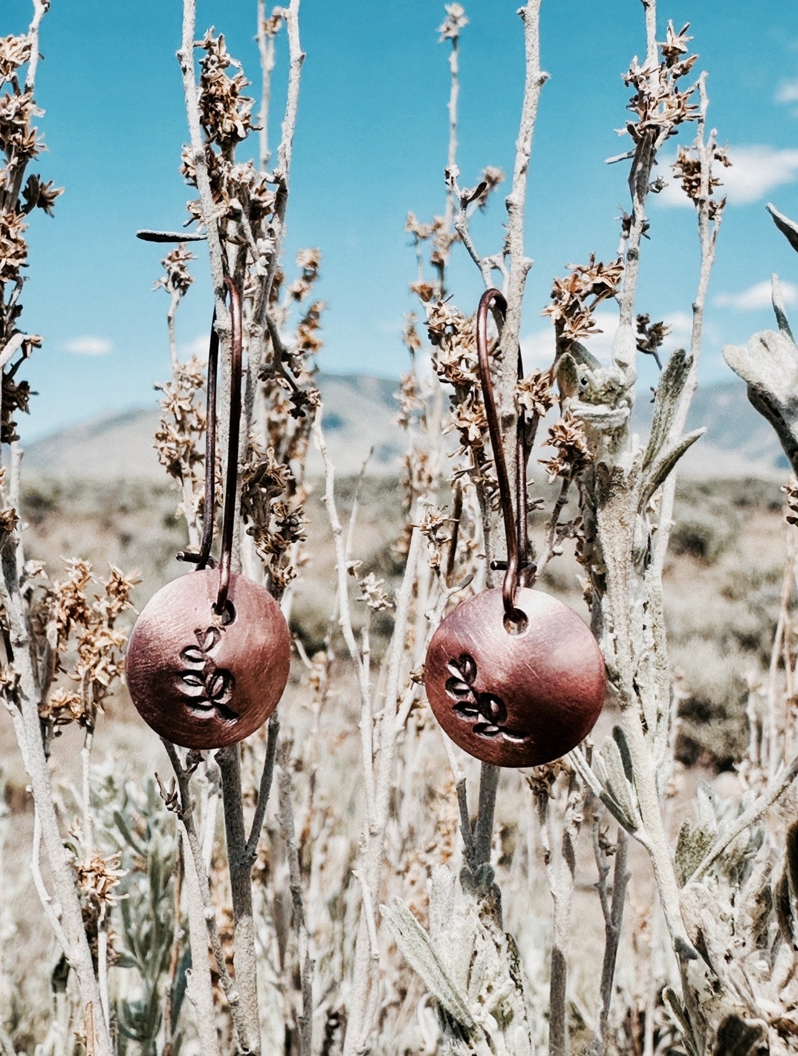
Looking through the camera, the round copper disc located at x=207, y=660 is about 14 cm away.
The z-distance from the camera to the copper ear wire located at x=212, y=455 is 14 cm.
Comparing the dried flower cluster located at x=81, y=642 and the curved earring hook located at x=498, y=461, the smaller distance from the camera belongs to the curved earring hook.
The copper earring located at x=513, y=640 sits 14 cm from the camera.
The photo places the spot at pixel x=237, y=599 at a depth of 14 cm.
Seen from the camera, the spot at pixel x=614, y=381 lies at a depth of 14 cm.
The camera sees the spot at pixel x=462, y=725 at a depth of 14 cm.
